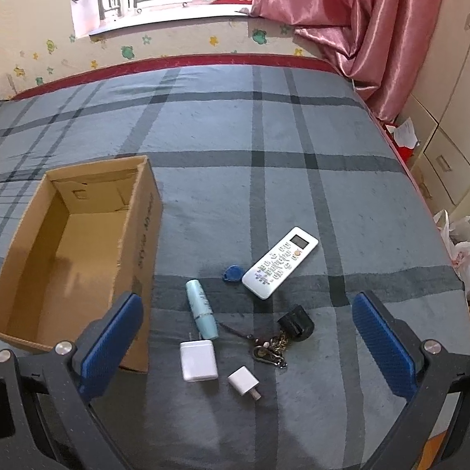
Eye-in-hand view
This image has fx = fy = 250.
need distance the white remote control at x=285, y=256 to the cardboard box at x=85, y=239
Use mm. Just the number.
354
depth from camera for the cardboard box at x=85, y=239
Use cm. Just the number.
39
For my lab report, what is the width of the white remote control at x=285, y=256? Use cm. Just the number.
5
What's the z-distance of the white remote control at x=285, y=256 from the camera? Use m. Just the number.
0.38
